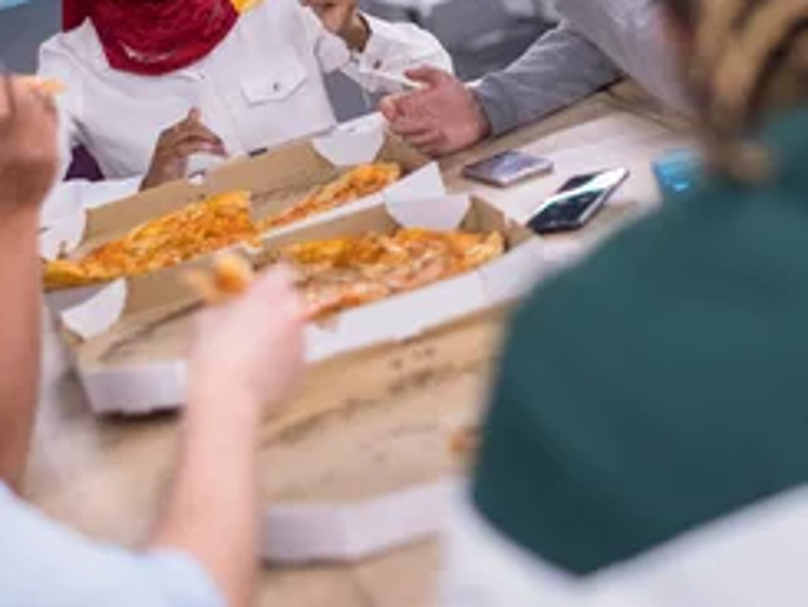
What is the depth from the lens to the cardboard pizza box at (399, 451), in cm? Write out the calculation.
Opposite edges: (503, 308), (269, 561)
Real span parallel to the image plane ≈ 29.0 cm
Span in the image = √((503 - 269)² + (561 - 308)²) = 345 px
Focal length ≈ 2210 px
Distance from the camera = focal length × real span / span in the image = 2210 × 29.0 / 345 = 185.8 cm
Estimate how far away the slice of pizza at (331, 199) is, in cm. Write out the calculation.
Opposite edges: (263, 222), (401, 167)
Real span parallel to the image plane ≈ 19.5 cm
Span in the image = √((401 - 263)² + (222 - 167)²) = 149 px
Distance from the camera = focal length × real span / span in the image = 2210 × 19.5 / 149 = 289.2 cm
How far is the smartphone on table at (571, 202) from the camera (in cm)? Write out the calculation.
Opposite edges: (543, 236), (612, 168)
Real span parallel to the image plane ≈ 10.8 cm
Span in the image = √((612 - 543)² + (236 - 168)²) = 97 px
Distance from the camera = focal length × real span / span in the image = 2210 × 10.8 / 97 = 246.1 cm
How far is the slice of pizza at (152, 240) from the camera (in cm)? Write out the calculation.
Opposite edges: (43, 277), (251, 211)
Real span parallel to the image plane ≈ 28.6 cm
Span in the image = √((251 - 43)² + (277 - 211)²) = 218 px
Distance from the camera = focal length × real span / span in the image = 2210 × 28.6 / 218 = 289.9 cm
